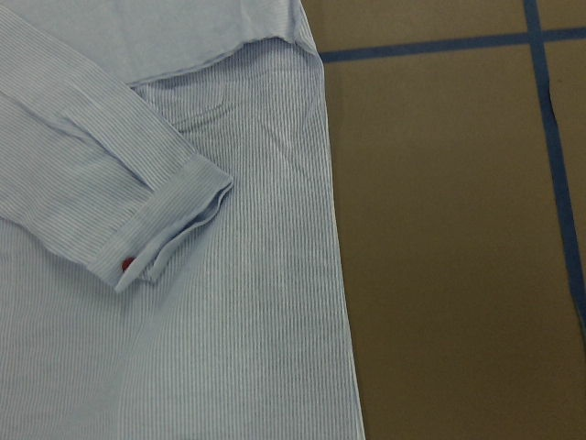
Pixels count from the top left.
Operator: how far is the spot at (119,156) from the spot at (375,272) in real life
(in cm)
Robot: Around 20.8 centimeters.
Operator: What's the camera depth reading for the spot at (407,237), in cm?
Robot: Roughly 29.8 centimeters.
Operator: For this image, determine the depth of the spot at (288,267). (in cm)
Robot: 30.3 centimeters, roughly.
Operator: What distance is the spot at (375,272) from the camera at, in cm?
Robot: 29.6 centimeters from the camera.
